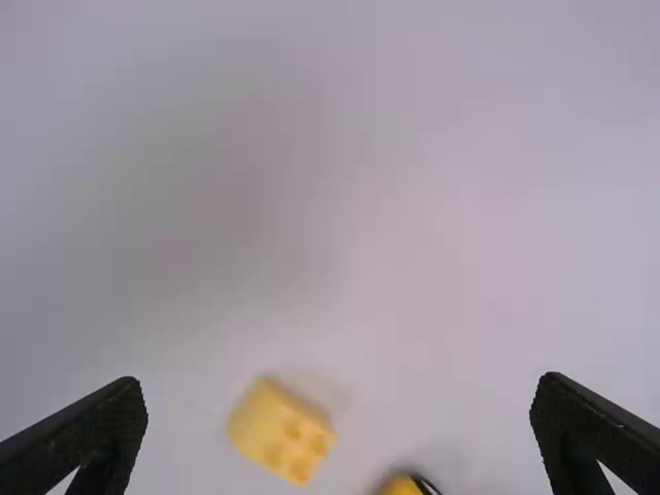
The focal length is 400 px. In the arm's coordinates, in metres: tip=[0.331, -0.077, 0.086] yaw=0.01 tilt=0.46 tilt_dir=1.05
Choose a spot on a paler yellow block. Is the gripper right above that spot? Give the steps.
Paler yellow block: pixel (278, 430)
Spot straight below the gripper: (284, 304)
Offset right in the picture ≈ -0.006 m
Offset up in the picture ≈ -0.060 m
Picture right, in the arm's axes = (cos(yaw), sin(yaw)) = (cos(0.01), sin(0.01)) = (1.000, 0.010)
Picture up, in the arm's axes = (-sin(yaw), cos(yaw)) = (-0.010, 1.000)
Move = offset right × picture right + offset up × picture up = -0.006 × (1.000, 0.010) + (-0.060) × (-0.010, 1.000) = (-0.005, -0.060) m
Target = tip + move = (0.331, -0.077) + (-0.005, -0.060) = (0.326, -0.137) m
Length of the move = √((-0.005)² + (-0.060)²) = 0.060 m
Lined up (within 0.02 m)? 0.060 ≥ 0.02, so no
